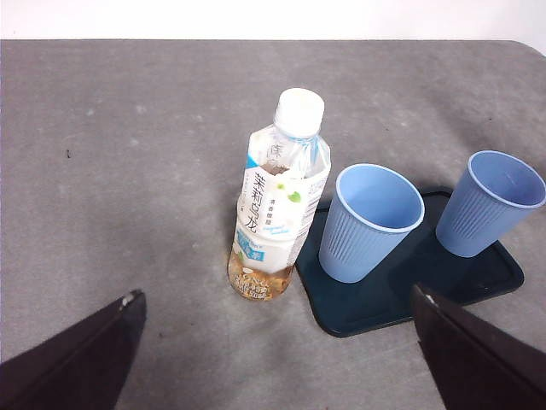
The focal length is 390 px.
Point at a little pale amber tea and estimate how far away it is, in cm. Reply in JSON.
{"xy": [277, 214], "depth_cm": 28.4}
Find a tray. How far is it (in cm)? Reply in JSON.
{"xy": [384, 308], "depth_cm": 39.5}
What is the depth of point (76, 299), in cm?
34.7
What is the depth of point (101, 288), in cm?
35.8
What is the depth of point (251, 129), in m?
0.547
